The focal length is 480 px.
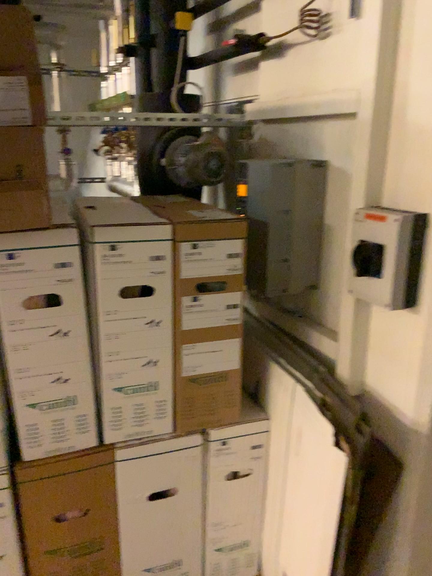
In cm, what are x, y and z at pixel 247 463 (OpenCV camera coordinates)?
(10, 57, 149)

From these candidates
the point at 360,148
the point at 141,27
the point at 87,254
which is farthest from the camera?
the point at 141,27

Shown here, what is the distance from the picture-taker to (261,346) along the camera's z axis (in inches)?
61.5

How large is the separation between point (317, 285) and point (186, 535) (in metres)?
0.89

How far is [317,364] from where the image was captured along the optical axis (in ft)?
5.06

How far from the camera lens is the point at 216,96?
6.80ft

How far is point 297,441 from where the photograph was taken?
50.1 inches

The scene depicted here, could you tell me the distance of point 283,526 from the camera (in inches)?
52.6

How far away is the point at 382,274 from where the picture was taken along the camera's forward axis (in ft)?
4.03

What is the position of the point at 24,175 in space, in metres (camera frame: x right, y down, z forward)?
(-0.41, -0.23, 1.02)

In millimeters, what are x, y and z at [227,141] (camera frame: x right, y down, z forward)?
(43, -496, 1699)

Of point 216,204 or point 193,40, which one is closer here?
point 216,204

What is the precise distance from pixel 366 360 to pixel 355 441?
0.33m

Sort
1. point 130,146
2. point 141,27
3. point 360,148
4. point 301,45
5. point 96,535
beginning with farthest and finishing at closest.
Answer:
point 130,146 → point 141,27 → point 301,45 → point 96,535 → point 360,148

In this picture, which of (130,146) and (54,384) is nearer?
(54,384)

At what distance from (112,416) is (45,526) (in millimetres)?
358

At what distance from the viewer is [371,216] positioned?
3.86 feet

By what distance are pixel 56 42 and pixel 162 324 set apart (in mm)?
3174

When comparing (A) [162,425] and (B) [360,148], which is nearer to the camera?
(B) [360,148]

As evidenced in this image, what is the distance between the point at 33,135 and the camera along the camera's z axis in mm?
996

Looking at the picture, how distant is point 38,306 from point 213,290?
1.49 ft

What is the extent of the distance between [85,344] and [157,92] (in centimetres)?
119

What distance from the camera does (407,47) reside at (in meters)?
1.13
